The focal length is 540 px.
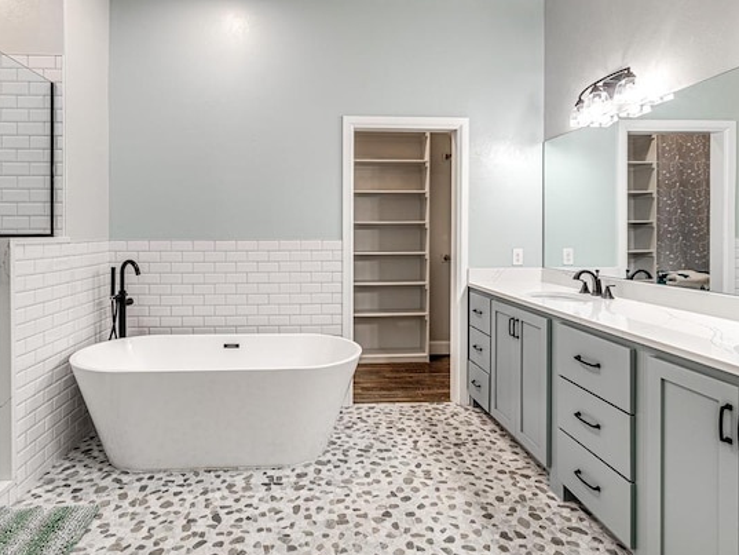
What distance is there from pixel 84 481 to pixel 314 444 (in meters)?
1.18

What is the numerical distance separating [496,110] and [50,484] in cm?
362

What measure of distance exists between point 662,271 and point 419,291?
3.03 m

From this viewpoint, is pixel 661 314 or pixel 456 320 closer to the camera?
pixel 661 314

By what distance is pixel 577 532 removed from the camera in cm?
231

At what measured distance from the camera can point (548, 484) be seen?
2.74 meters

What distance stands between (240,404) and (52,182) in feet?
5.46

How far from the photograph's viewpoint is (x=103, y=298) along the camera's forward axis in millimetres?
3622

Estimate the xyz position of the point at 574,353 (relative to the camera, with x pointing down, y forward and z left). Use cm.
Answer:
(33, 241, -91)

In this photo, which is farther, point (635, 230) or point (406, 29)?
point (406, 29)

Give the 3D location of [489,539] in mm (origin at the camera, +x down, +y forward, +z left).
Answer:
(1080, 2261, -495)

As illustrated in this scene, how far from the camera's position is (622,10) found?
3.02m

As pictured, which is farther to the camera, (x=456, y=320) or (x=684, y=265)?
(x=456, y=320)

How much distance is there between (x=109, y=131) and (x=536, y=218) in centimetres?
310

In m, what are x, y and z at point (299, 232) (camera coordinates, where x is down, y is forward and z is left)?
(-0.33, 3.86, 0.50)

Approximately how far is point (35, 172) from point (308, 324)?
192 cm

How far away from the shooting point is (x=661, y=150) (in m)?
2.69

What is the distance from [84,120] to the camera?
332 centimetres

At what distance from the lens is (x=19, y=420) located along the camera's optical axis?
267cm

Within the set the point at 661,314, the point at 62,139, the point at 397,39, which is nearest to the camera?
the point at 661,314

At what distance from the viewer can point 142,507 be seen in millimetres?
2534

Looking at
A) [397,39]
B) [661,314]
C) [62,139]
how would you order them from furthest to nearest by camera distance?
[397,39] > [62,139] > [661,314]

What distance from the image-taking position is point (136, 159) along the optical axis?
372 cm
